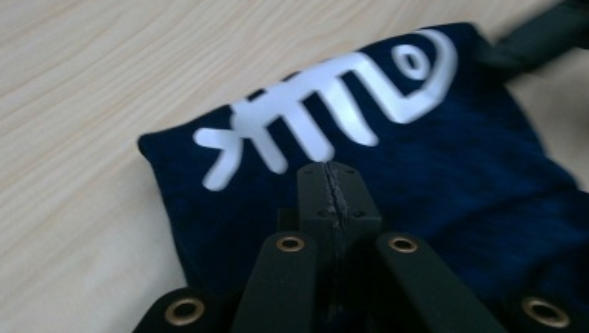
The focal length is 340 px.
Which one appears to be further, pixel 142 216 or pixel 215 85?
pixel 215 85

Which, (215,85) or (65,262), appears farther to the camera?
(215,85)

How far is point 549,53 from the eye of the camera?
14.6 cm

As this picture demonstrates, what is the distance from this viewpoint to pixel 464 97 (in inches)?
6.96

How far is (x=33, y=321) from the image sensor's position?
0.141 m

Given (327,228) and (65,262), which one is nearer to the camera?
(327,228)

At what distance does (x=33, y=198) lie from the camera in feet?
0.542

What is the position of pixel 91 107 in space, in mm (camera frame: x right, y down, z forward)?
(-118, -34, 194)

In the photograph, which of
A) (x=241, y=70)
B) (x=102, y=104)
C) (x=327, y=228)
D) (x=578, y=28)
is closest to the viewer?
(x=327, y=228)

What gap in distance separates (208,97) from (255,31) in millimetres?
68

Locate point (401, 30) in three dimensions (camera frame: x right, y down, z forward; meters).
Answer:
(0.085, -0.108, 0.264)

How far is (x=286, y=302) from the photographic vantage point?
0.180 feet

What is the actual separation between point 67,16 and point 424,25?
0.263m

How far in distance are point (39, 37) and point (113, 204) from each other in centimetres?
13.1

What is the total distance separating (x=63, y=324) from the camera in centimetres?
14.2

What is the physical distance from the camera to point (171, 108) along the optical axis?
0.658 feet

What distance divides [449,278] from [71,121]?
0.205 meters

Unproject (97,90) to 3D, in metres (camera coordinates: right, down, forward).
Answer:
(-0.118, -0.046, 0.200)

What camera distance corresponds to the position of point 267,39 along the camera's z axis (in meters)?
0.239

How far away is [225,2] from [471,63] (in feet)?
0.582

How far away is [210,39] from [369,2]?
0.446 feet

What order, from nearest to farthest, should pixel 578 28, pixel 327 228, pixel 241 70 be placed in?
pixel 327 228 → pixel 578 28 → pixel 241 70

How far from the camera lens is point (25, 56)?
205 mm
